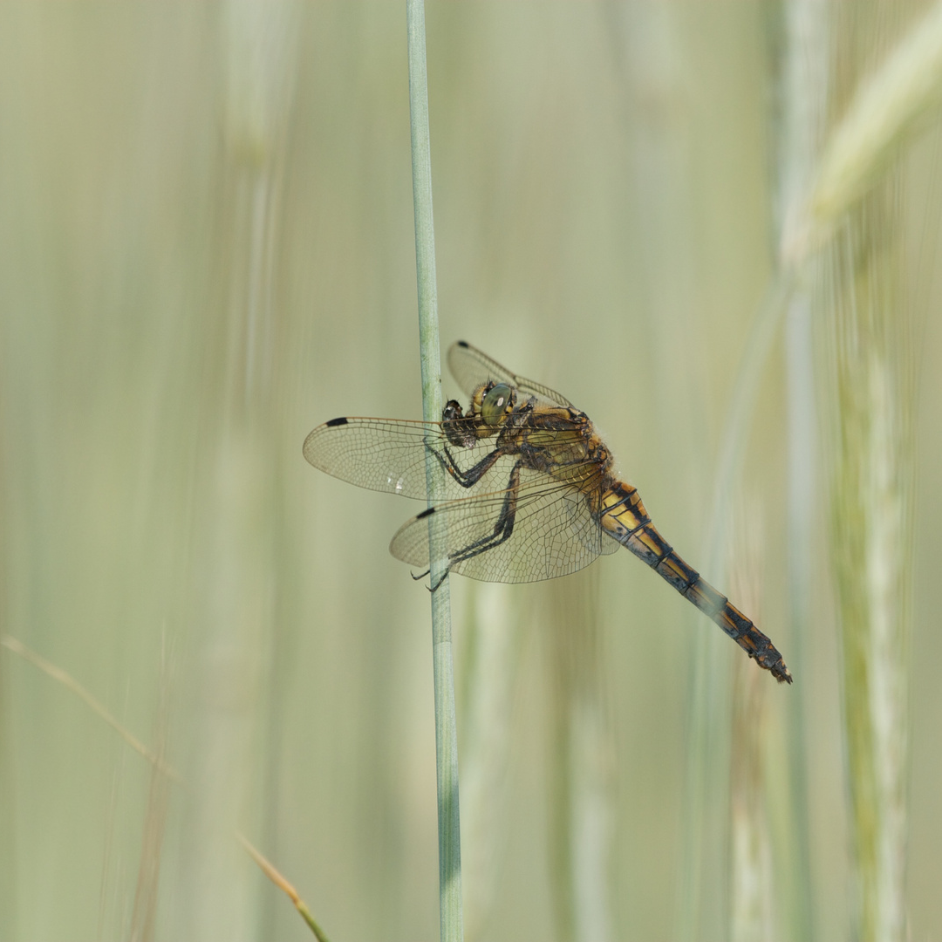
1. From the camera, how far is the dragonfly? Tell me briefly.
The camera is 13.8 centimetres from the dragonfly.
